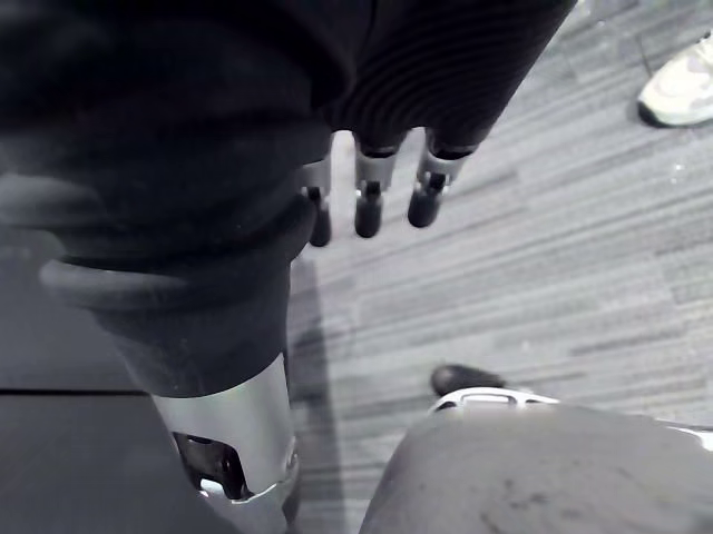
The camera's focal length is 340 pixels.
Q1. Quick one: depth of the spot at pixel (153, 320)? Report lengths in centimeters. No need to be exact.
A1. 6 centimeters

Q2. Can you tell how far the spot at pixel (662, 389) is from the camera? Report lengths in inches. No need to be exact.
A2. 17 inches

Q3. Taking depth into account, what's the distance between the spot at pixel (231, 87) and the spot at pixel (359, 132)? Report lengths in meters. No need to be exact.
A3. 0.05 meters

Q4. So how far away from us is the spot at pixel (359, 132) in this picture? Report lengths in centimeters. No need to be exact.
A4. 9 centimeters

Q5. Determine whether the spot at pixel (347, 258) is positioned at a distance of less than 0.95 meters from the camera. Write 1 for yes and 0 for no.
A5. 1

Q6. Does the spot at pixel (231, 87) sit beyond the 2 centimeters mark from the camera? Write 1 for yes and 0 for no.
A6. 1

